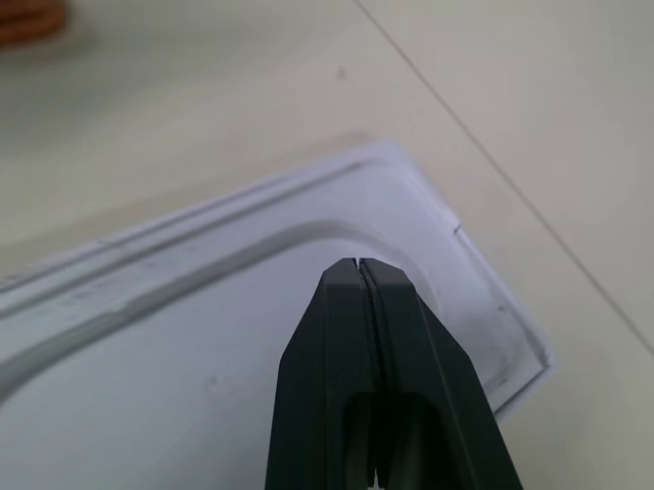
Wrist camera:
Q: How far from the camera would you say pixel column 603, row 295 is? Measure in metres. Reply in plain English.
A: Its depth is about 0.191m.
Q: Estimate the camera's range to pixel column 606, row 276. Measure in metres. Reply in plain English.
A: It's roughly 0.199m from the lens.
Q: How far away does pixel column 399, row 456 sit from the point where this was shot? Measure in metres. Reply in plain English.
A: I'd estimate 0.061m.
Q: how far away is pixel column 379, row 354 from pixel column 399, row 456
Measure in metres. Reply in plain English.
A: Roughly 0.015m.
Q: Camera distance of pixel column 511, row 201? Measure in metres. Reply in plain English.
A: Pixel column 511, row 201 sits about 0.202m away.
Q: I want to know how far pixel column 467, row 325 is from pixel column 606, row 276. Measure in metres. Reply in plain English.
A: Around 0.108m, point to point.
